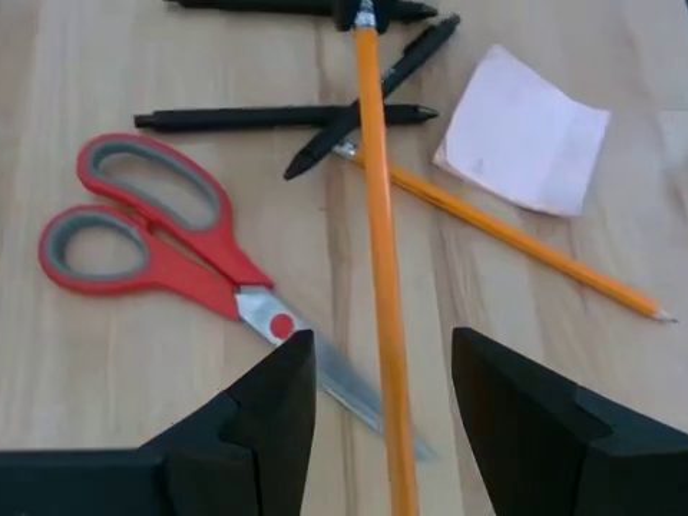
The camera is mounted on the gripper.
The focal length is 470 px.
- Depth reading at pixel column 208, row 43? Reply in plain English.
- In this image, the depth of pixel column 208, row 43 is roughly 23.3 centimetres.
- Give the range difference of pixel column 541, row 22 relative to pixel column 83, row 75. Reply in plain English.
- Pixel column 541, row 22 is more remote from the camera than pixel column 83, row 75 by 4.5 centimetres.
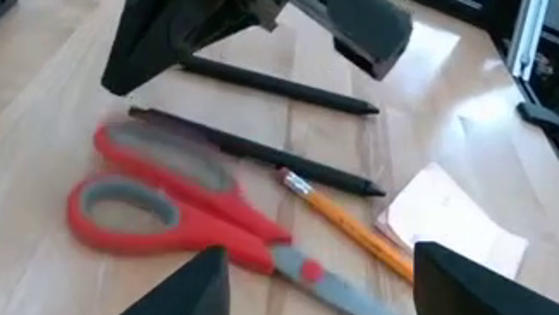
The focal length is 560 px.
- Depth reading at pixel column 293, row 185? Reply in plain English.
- In this image, the depth of pixel column 293, row 185 is roughly 28.7 centimetres.
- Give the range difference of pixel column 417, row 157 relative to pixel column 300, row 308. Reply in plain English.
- Pixel column 417, row 157 is more remote from the camera than pixel column 300, row 308 by 13.4 centimetres.
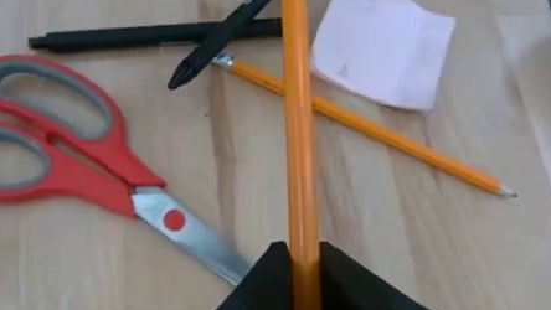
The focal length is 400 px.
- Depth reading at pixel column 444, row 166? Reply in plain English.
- In this image, the depth of pixel column 444, row 166 is roughly 21.5 centimetres.
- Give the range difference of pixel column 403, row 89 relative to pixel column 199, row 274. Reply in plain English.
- Pixel column 403, row 89 is more remote from the camera than pixel column 199, row 274 by 4.9 centimetres.
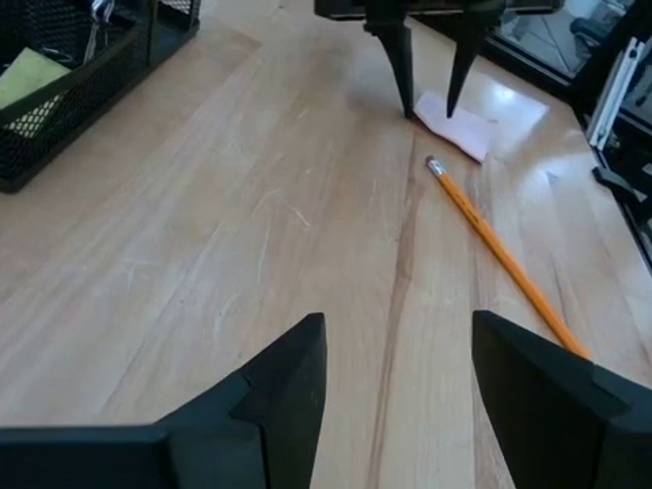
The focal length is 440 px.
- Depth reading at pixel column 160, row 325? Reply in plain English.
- In this image, the depth of pixel column 160, row 325 is roughly 16.7 centimetres.
